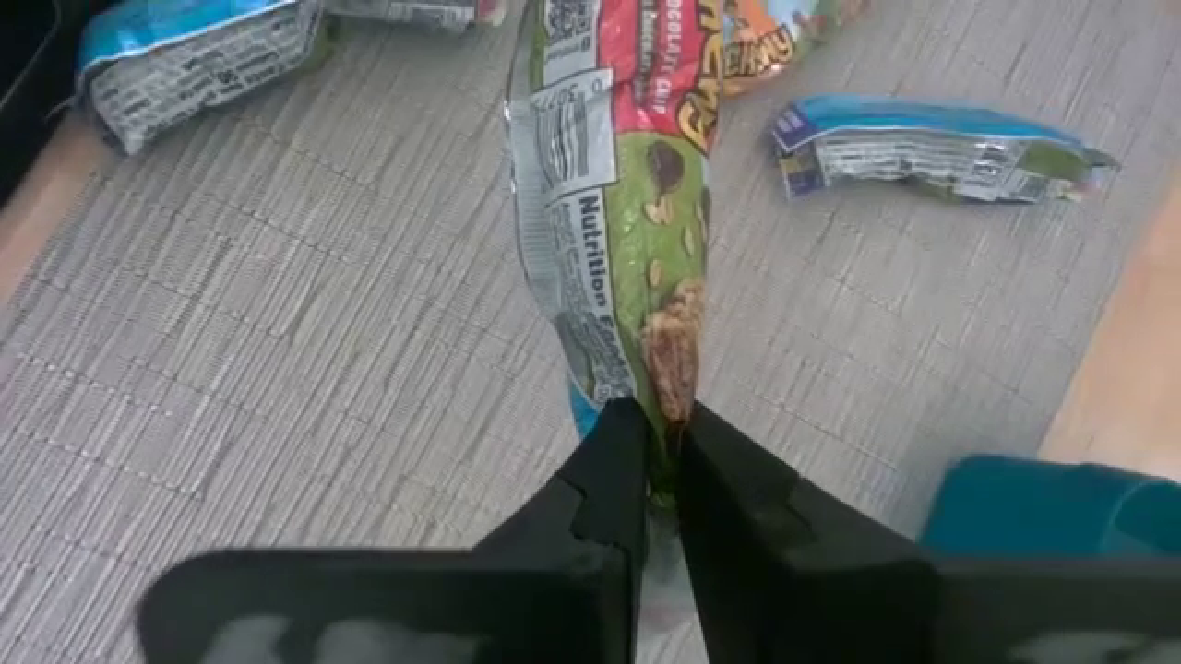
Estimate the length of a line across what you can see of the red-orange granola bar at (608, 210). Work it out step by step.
Physical span ≈ 3.4 cm
Edge pixels: (515, 196), (707, 225)
Span in the image = √((707 − 515)² + (225 − 196)²) = 194 px
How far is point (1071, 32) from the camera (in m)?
0.251
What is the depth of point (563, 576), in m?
0.041
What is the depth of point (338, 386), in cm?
18.8
